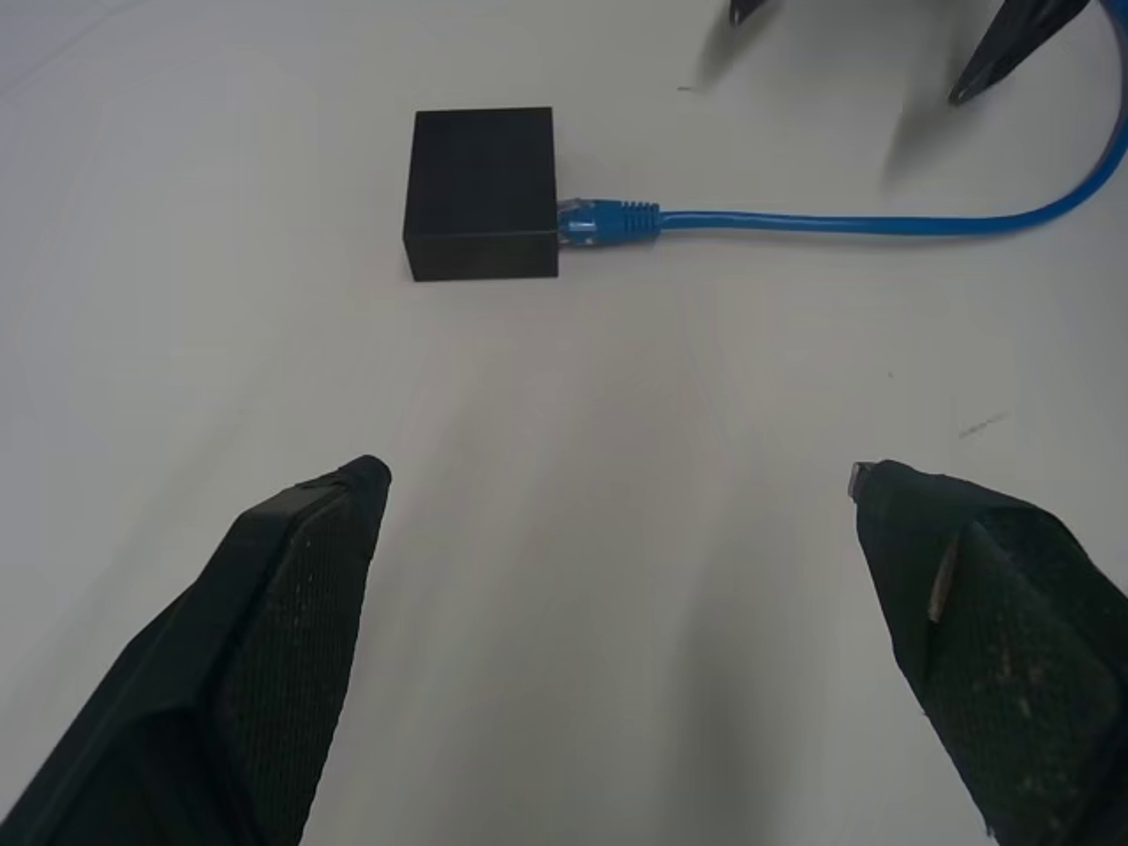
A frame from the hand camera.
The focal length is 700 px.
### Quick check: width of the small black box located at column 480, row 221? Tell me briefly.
Close to 4.2 cm.

